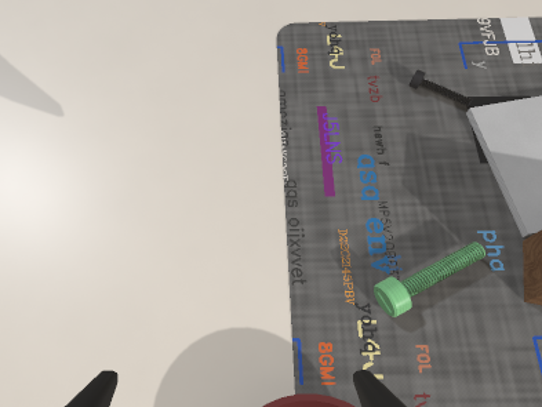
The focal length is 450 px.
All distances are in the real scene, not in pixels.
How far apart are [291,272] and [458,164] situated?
125 mm

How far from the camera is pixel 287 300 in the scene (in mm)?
247

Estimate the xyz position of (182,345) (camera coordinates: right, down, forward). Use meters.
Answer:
(-0.047, 0.075, 0.234)

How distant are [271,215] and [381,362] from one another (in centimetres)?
9.9

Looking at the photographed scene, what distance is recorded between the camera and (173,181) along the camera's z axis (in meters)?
0.27

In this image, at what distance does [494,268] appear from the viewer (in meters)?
0.26

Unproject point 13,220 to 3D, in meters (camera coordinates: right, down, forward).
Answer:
(-0.154, 0.010, 0.258)

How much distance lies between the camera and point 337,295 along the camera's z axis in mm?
249

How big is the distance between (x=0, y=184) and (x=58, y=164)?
0.04 metres

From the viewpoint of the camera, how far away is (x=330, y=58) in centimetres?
31.8

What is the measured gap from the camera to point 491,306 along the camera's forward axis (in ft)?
0.82

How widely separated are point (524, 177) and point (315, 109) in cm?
13.0

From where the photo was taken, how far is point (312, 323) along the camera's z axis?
0.24 metres

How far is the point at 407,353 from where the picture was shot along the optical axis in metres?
0.24
